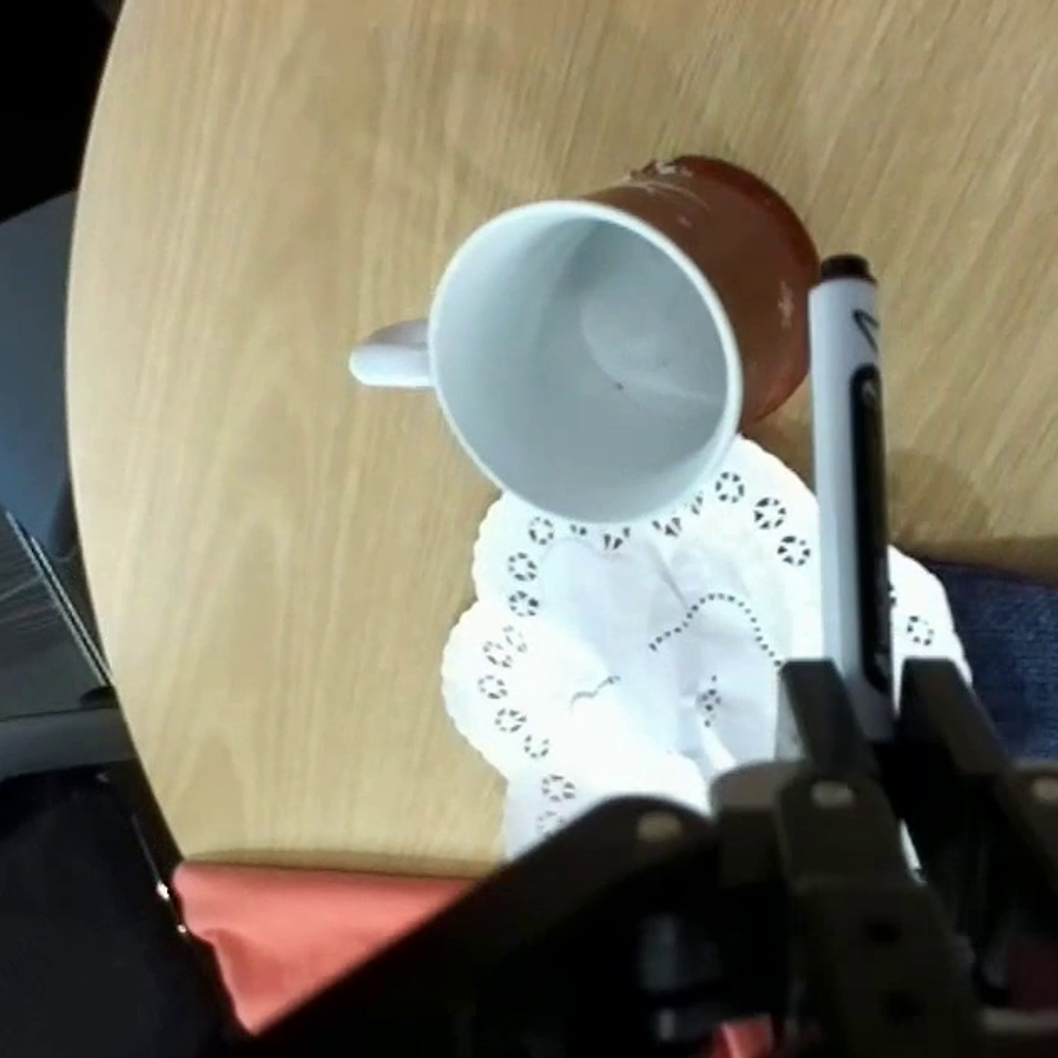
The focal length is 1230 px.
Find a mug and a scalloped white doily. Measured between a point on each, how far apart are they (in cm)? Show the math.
Mug: pixel (607, 345), depth: about 42.2 cm
Scalloped white doily: pixel (629, 629), depth: about 45.7 cm
Difference across the image: about 9.9 cm
Depth difference = 45.7 - 42.2 = 3.5 cm
Distance = sqrt(difference across the image^2 + depth difference^2) = sqrt(9.9^2 + 3.5^2) = 10.5 cm
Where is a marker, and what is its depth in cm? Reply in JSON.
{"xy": [844, 295], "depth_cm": 17.5}
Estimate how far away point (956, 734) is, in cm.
14.4
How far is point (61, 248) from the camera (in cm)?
89.3
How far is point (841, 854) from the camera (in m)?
0.12
